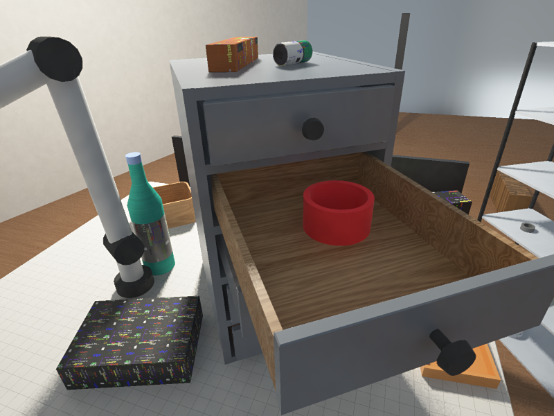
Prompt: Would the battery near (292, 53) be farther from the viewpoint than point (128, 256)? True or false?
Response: False

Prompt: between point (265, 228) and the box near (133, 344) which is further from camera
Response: The box near (133, 344)

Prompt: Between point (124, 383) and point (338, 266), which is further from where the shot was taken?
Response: Point (124, 383)

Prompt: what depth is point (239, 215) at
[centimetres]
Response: 50.0 cm

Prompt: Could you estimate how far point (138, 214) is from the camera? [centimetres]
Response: 75.7 cm

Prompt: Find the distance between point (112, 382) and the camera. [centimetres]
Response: 58.3 cm

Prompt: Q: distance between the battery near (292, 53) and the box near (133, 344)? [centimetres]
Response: 55.3 cm

